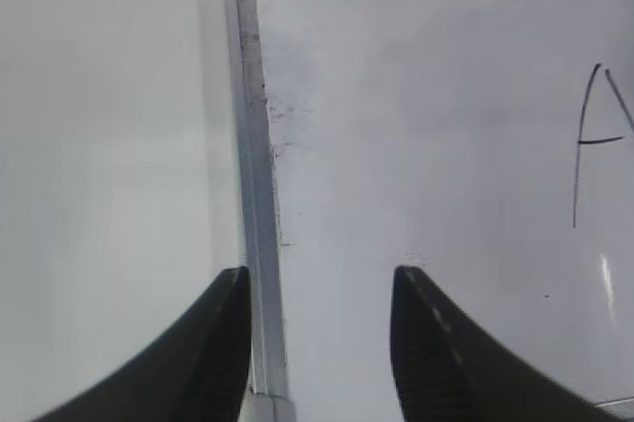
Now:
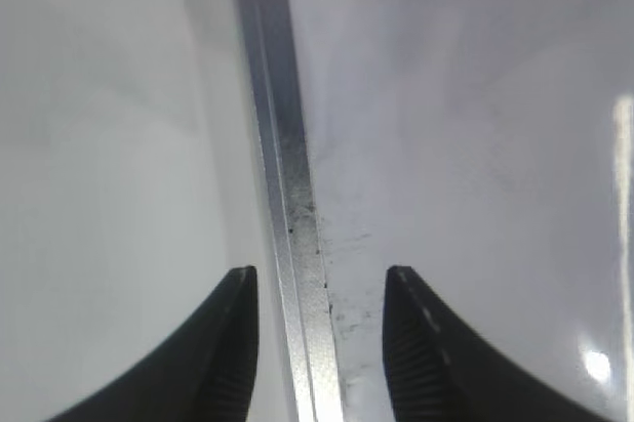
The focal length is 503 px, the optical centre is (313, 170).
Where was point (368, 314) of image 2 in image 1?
[293, 118]
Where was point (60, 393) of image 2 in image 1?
[80, 139]
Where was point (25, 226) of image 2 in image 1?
[82, 32]
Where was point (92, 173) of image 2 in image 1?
[127, 9]
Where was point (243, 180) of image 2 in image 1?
[216, 26]
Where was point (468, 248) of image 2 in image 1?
[361, 85]
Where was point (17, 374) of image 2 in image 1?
[56, 121]
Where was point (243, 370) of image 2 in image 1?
on the gripper
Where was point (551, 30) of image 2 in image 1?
out of view
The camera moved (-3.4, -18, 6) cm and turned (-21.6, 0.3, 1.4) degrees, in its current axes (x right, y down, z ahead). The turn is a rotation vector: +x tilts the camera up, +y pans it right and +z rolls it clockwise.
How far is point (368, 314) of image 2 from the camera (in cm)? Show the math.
In image 1: (293, 118)
Lens distortion: small
Without the rotation = (293, 118) rotated by (21.6, -0.3, -1.4) degrees = (284, -91)
Parallax in y = -91 - 314 = -405 px
Pixels from centre = -91 - 170 = -261 px
Depth = (focal length · move down - pixels from centre · move ahead) / parallax = (503 · (-18) - (-261) · 6) / (-405) = (-9054 - (-1566)) / (-405) = -7488 / (-405) = 18.5 cm
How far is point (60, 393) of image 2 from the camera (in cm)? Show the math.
In image 1: (80, 139)
Lens distortion: small
Without the rotation = (80, 139) rotated by (21.6, -0.3, -1.4) degrees = (50, -60)
Parallax in y = -60 - 393 = -453 px
Pixels from centre = -60 - 170 = -230 px
Depth = (focal length · move down - pixels from centre · move ahead) / parallax = (503 · (-18) - (-230) · 6) / (-453) = (-9054 - (-1380)) / (-453) = -7674 / (-453) = 16.9 cm
